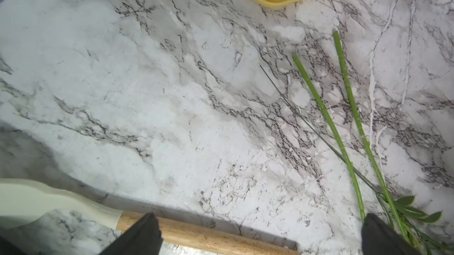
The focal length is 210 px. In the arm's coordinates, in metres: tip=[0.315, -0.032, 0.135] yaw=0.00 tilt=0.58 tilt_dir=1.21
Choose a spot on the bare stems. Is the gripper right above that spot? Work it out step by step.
Bare stems: at (328, 121)
Going straight down, the gripper lands at: (229, 165)
Error right in the picture ≈ 0.110 m
Error up in the picture ≈ 0.043 m
Picture right, in the arm's axes = (cos(yaw), sin(yaw)) = (cos(0.00), sin(0.00)) = (1.000, 0.000)
Picture up, in the arm's axes = (-sin(yaw), cos(yaw)) = (0.000, 1.000)
Move = error right · picture right + error up · picture up = 0.110 · (1.000, 0.000) + 0.043 · (0.000, 1.000) = (0.110, 0.043) m
Goal = tip + move = (0.315, -0.032) + (0.110, 0.043) = (0.425, 0.011) m
Length of the move = √(0.110² + 0.043²) = 0.118 m
Lined up (within 0.02 m)? 0.118 ≥ 0.02, so no
